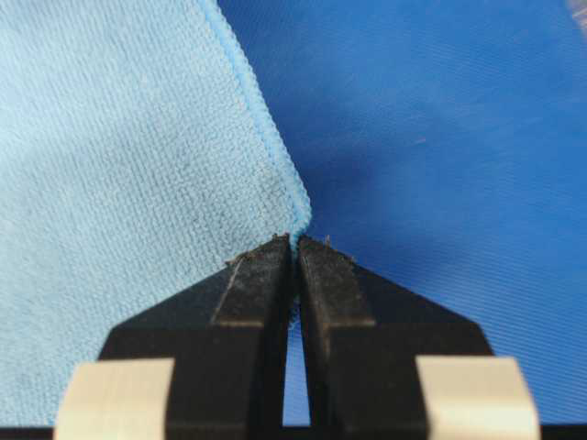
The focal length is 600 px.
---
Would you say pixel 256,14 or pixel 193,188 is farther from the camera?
Pixel 256,14 is further.
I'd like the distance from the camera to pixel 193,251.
Roughly 181 mm.
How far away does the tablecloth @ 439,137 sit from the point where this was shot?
It's roughly 213 mm from the lens.
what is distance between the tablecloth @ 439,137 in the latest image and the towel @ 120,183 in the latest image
roughly 111 mm
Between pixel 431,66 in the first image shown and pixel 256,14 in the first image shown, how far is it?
Somewhere around 66 mm.
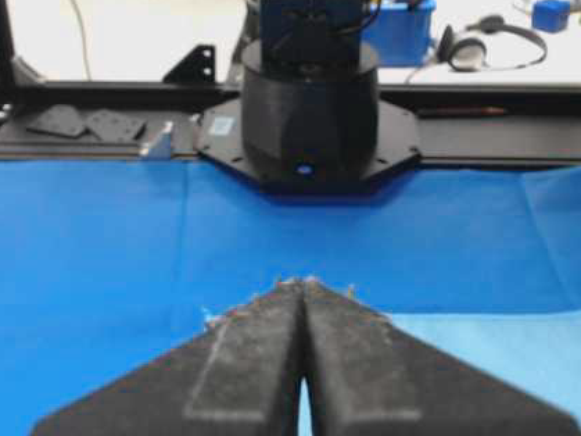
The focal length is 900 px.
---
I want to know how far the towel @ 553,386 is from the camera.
Estimated at 97 mm.
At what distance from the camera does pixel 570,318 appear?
Roughly 624 mm from the viewpoint.
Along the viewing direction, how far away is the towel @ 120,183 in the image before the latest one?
It's 187 mm away.
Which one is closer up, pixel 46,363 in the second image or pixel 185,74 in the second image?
Pixel 46,363 in the second image sits closer.
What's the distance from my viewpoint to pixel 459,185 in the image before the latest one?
Its depth is about 209 mm.
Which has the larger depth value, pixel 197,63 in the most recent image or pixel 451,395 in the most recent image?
I think pixel 197,63 in the most recent image.
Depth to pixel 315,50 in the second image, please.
That's 727 mm.
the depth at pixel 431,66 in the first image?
218 mm from the camera.
